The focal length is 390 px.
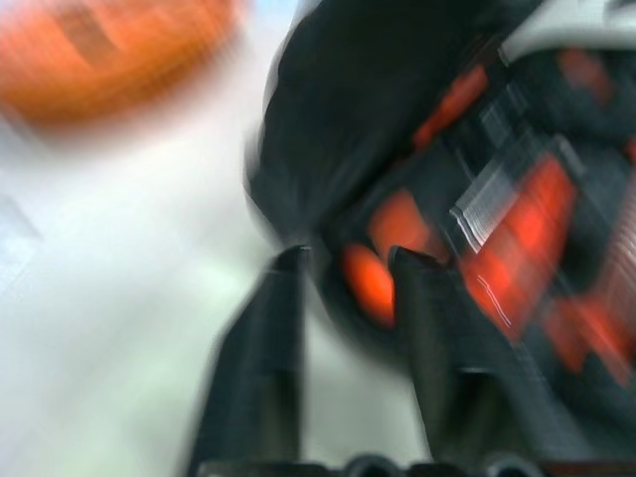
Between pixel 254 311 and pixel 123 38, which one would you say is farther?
pixel 123 38

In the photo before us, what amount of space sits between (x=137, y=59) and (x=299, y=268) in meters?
0.25

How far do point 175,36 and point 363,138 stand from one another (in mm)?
234

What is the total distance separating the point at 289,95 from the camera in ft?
0.36

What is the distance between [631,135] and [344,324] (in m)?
0.18

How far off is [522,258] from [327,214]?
0.06m

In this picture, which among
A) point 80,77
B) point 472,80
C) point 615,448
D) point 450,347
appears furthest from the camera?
point 80,77

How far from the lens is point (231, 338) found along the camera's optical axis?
0.214 feet

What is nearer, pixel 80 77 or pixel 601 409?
pixel 601 409

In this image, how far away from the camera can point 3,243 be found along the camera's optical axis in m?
0.23

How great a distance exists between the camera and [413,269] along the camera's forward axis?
3.15 inches

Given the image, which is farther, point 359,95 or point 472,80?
point 472,80

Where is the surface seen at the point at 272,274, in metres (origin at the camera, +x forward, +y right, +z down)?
(0.078, -0.009, 0.007)

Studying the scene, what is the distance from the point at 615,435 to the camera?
0.09 meters

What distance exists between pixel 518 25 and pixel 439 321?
11.3 cm

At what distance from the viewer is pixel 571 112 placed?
19.2cm

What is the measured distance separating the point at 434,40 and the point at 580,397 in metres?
0.10

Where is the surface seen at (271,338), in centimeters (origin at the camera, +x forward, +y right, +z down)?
(6.4, -0.8, 1.6)

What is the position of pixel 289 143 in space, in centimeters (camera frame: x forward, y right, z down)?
(11.7, -0.8, -2.9)

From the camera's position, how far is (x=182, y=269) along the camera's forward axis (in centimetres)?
18.8

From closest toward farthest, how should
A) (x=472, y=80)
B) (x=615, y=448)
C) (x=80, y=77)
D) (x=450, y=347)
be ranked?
(x=450, y=347) → (x=615, y=448) → (x=472, y=80) → (x=80, y=77)

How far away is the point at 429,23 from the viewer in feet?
0.32

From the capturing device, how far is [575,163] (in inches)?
7.06
